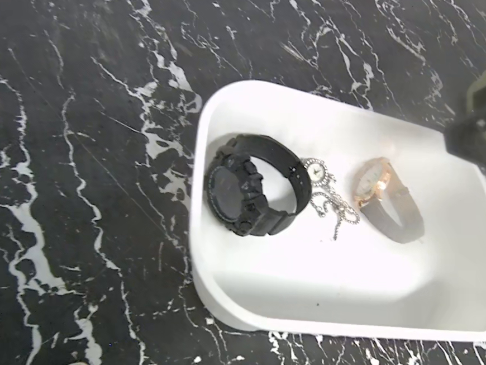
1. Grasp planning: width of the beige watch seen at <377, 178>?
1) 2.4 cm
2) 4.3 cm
2
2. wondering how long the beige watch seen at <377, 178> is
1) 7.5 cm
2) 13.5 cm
1
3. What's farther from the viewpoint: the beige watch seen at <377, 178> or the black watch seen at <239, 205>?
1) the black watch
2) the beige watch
2
